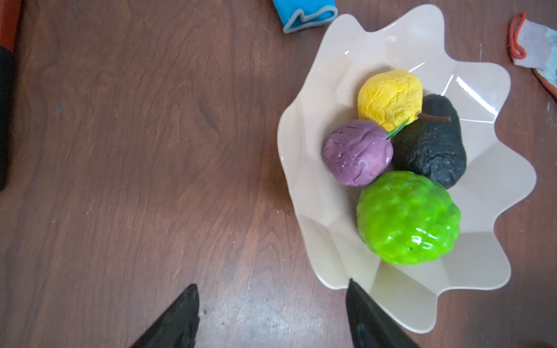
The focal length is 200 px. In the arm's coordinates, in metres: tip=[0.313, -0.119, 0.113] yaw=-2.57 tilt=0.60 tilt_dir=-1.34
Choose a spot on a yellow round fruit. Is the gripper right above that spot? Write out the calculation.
Yellow round fruit: pixel (391, 93)
Where the gripper would land: (249, 244)
Offset right in the picture ≈ 0.121 m
Offset up in the picture ≈ 0.129 m
Picture right, in the arm's axes = (cos(yaw), sin(yaw)) = (cos(-2.57), sin(-2.57)) = (-0.841, -0.541)
Picture up, in the arm's axes = (-sin(yaw), cos(yaw)) = (0.541, -0.841)
Move = offset right × picture right + offset up × picture up = 0.121 × (-0.841, -0.541) + 0.129 × (0.541, -0.841) = (-0.032, -0.174) m
New position = tip + move = (0.313, -0.119) + (-0.032, -0.174) = (0.281, -0.293) m
Length of the move = √((-0.032)² + (-0.174)²) = 0.177 m
Lined up (within 0.02 m)? 0.177 ≥ 0.02, so no
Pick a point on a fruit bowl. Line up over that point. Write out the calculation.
Fruit bowl: pixel (356, 53)
Where the gripper would land: (249, 244)
Offset right in the picture ≈ 0.093 m
Offset up in the picture ≈ 0.166 m
Picture right, in the arm's axes = (cos(yaw), sin(yaw)) = (cos(-2.57), sin(-2.57)) = (-0.841, -0.541)
Picture up, in the arm's axes = (-sin(yaw), cos(yaw)) = (0.541, -0.841)
Move = offset right × picture right + offset up × picture up = 0.093 × (-0.841, -0.541) + 0.166 × (0.541, -0.841) = (0.012, -0.190) m
New position = tip + move = (0.313, -0.119) + (0.012, -0.190) = (0.325, -0.309) m
Length of the move = √(0.012² + (-0.190)²) = 0.190 m
Already lined up (within 0.02 m)? 0.190 ≥ 0.02, so no
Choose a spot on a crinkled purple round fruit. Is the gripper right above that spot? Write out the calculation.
Crinkled purple round fruit: pixel (356, 154)
Where the gripper would land: (249, 244)
Offset right in the picture ≈ 0.084 m
Offset up in the picture ≈ 0.077 m
Picture right, in the arm's axes = (cos(yaw), sin(yaw)) = (cos(-2.57), sin(-2.57)) = (-0.841, -0.541)
Picture up, in the arm's axes = (-sin(yaw), cos(yaw)) = (0.541, -0.841)
Move = offset right × picture right + offset up × picture up = 0.084 × (-0.841, -0.541) + 0.077 × (0.541, -0.841) = (-0.029, -0.110) m
New position = tip + move = (0.313, -0.119) + (-0.029, -0.110) = (0.284, -0.229) m
Length of the move = √((-0.029)² + (-0.110)²) = 0.114 m
Lined up (within 0.02 m)? 0.114 ≥ 0.02, so no
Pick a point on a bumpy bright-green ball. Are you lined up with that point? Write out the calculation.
Bumpy bright-green ball: pixel (409, 214)
Where the gripper would land: (249, 244)
Offset right in the picture ≈ 0.116 m
Offset up in the picture ≈ 0.030 m
Picture right, in the arm's axes = (cos(yaw), sin(yaw)) = (cos(-2.57), sin(-2.57)) = (-0.841, -0.541)
Picture up, in the arm's axes = (-sin(yaw), cos(yaw)) = (0.541, -0.841)
Move = offset right × picture right + offset up × picture up = 0.116 × (-0.841, -0.541) + 0.030 × (0.541, -0.841) = (-0.081, -0.088) m
New position = tip + move = (0.313, -0.119) + (-0.081, -0.088) = (0.232, -0.207) m
Length of the move = √((-0.081)² + (-0.088)²) = 0.120 m
Lined up (within 0.02 m)? 0.120 ≥ 0.02, so no
